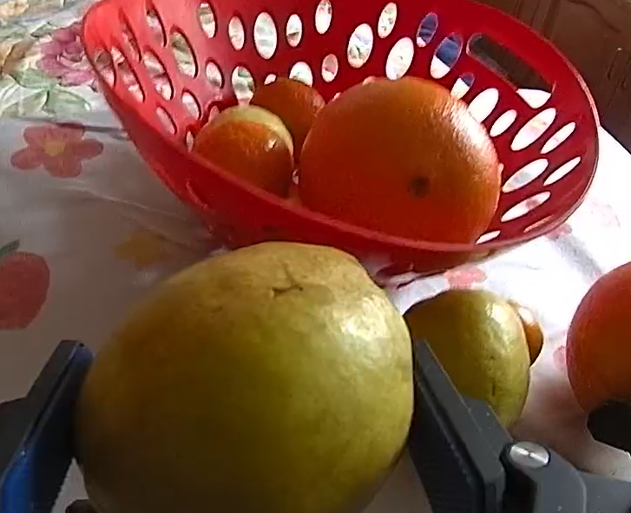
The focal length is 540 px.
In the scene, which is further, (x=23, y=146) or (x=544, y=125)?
(x=544, y=125)

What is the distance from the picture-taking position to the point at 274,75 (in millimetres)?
317

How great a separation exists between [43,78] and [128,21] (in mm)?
703

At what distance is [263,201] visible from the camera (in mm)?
145

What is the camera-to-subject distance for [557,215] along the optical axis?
187 mm

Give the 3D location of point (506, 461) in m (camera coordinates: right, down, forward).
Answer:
(0.032, 0.034, 0.080)

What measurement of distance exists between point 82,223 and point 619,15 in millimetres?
1502

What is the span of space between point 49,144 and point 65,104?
1.802 feet

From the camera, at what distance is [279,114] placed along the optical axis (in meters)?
0.284

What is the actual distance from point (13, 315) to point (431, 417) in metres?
0.188

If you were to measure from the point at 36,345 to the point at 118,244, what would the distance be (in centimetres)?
6.8

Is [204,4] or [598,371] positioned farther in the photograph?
[204,4]

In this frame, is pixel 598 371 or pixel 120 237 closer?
pixel 598 371

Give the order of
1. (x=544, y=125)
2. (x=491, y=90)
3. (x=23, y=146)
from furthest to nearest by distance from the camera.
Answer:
(x=544, y=125) > (x=491, y=90) > (x=23, y=146)

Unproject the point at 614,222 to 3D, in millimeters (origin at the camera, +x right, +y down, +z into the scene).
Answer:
(221, -20, 348)

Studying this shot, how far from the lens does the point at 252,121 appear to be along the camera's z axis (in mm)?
216

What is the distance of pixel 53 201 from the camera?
0.254 m

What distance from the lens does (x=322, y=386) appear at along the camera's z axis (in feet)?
0.273

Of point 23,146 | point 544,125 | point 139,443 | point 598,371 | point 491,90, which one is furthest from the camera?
point 544,125

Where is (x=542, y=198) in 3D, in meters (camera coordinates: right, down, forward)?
(0.106, -0.025, 0.232)

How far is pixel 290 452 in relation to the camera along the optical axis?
0.080 metres

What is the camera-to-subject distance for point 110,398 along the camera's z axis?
8.4cm
